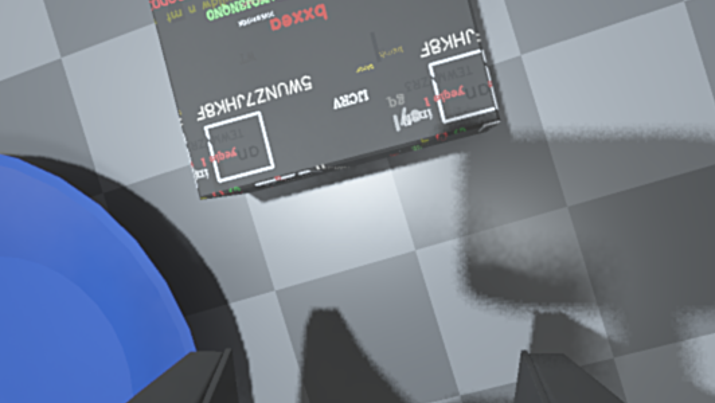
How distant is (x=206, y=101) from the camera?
4.55 inches

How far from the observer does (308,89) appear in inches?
4.39

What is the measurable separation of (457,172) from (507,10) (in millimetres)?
47

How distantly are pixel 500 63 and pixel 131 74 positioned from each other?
0.112 metres

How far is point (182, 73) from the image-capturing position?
116 millimetres

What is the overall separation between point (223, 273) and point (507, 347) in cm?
8.7

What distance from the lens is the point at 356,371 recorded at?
0.147 meters

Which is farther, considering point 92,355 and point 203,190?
point 92,355

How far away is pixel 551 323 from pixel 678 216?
0.148 feet

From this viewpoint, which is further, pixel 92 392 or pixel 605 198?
pixel 92 392

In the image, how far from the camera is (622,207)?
0.131m

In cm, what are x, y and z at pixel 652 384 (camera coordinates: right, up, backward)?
(8.2, -5.1, -13.3)

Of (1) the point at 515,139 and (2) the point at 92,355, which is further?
(2) the point at 92,355

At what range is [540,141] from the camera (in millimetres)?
134

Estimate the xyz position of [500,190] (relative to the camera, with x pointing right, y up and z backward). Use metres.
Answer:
(0.041, 0.003, -0.136)

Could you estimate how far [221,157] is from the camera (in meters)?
0.116

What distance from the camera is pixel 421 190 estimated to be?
14.0cm
